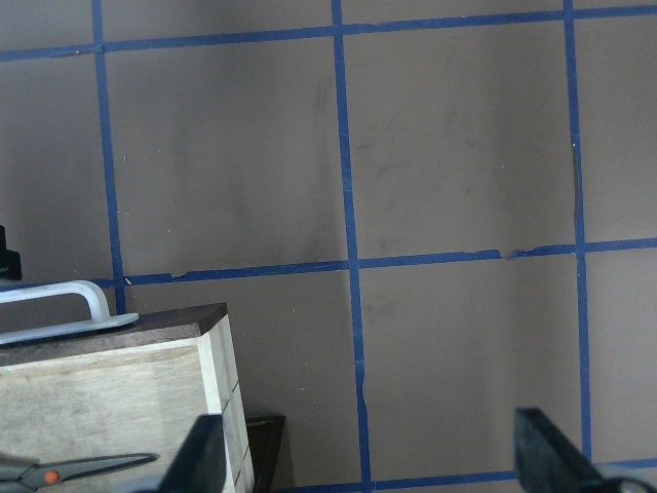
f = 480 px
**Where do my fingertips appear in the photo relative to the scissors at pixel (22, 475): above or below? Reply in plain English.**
In the photo, the fingertips are above the scissors at pixel (22, 475).

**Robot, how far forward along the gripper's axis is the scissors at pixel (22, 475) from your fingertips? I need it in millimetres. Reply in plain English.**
Counting only the direction the gripper points, the scissors at pixel (22, 475) is ahead of the jaw tips by 199 millimetres.

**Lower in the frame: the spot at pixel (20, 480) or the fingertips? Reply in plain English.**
In the frame, the spot at pixel (20, 480) appears lower than the fingertips.

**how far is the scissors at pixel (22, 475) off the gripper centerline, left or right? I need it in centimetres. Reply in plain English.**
The horizontal offset in the image from the tool tip to the scissors at pixel (22, 475) is 25.9 centimetres left.

